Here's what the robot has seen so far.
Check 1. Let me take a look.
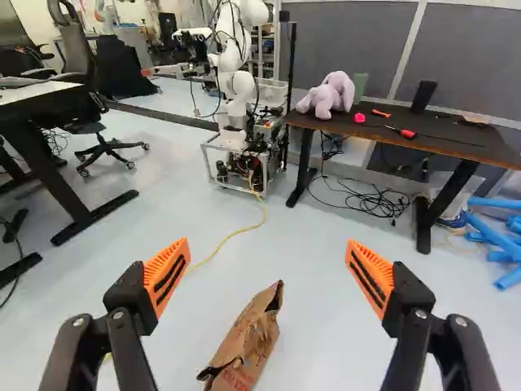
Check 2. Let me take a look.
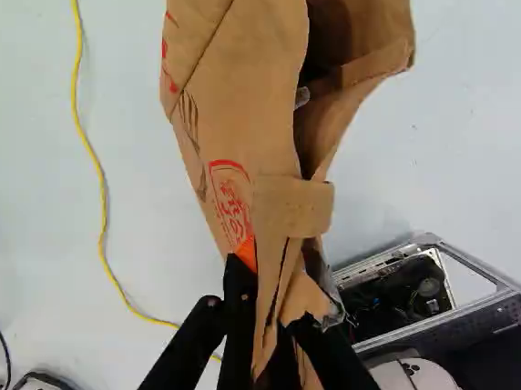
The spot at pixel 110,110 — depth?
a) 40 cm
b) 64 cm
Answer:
b)
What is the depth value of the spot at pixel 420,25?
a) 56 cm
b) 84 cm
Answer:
a)
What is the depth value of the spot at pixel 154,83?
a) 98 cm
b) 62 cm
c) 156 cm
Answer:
b)
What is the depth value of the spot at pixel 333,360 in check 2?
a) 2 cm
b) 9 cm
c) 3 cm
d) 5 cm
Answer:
b)
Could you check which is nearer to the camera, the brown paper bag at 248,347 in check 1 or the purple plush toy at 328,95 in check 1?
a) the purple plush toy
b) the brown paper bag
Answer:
b)
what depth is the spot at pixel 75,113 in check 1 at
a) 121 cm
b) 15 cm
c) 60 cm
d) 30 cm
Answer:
a)
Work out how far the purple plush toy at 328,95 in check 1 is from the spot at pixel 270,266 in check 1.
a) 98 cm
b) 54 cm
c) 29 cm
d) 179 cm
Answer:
a)
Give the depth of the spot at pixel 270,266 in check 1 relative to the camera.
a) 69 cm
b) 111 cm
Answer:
b)
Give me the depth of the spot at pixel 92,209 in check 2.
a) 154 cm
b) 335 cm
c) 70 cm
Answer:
c)
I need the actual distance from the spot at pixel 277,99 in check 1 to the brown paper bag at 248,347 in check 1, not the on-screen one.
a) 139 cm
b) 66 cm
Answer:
a)
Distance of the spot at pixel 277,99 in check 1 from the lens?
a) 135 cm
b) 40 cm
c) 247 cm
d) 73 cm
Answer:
a)
